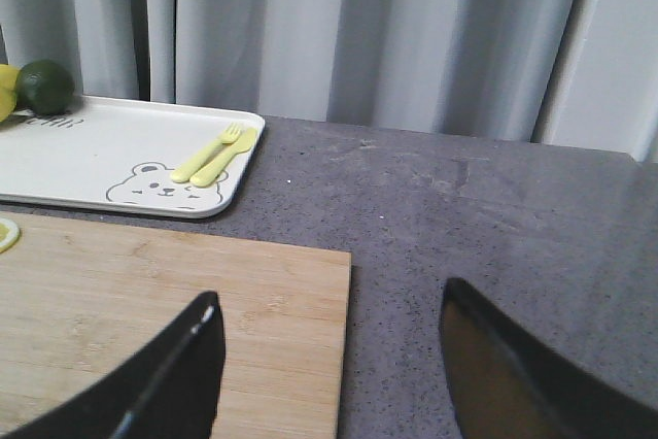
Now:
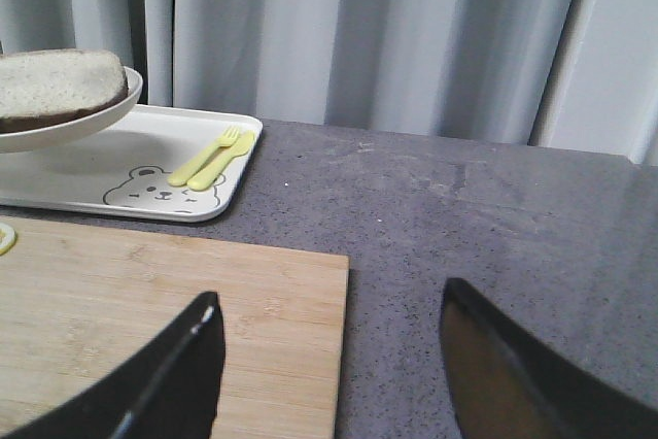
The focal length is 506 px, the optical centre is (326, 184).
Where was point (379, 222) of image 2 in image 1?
[381, 218]
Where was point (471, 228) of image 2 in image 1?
[473, 225]
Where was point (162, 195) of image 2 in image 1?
[165, 191]
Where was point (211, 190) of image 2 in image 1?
[214, 186]
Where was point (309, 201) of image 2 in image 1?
[311, 198]
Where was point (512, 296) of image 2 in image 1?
[514, 292]
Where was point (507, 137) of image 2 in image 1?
[509, 135]
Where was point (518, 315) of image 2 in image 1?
[520, 312]
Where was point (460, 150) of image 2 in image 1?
[463, 147]
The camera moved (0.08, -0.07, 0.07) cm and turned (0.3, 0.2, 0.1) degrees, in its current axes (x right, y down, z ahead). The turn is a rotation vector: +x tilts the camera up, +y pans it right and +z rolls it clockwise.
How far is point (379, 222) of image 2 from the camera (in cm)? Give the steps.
In image 1: (381, 218)
Lens distortion: small
With the camera's turn undone = (381, 218) rotated by (-0.3, -0.2, -0.1) degrees = (379, 221)
Parallax in y = 221 - 222 = -1 px, too small to triangulate
Depth by eye ≈ 51.7 cm
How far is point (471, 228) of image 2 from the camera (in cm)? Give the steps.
In image 1: (473, 225)
Lens distortion: small
With the camera's turn undone = (473, 225) rotated by (-0.3, -0.2, -0.1) degrees = (471, 227)
Parallax in y = 227 - 228 = -1 px, too small to triangulate
Depth by eye ≈ 52.0 cm
